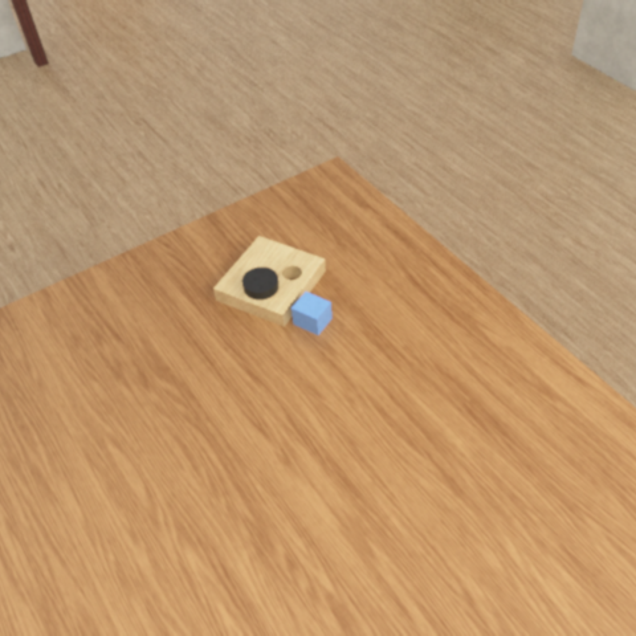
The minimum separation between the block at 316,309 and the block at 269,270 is 0.8 centimetres.
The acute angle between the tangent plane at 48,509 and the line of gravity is 90°.
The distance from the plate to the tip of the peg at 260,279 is 1.3 centimetres.
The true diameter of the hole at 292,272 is 2.4 centimetres.
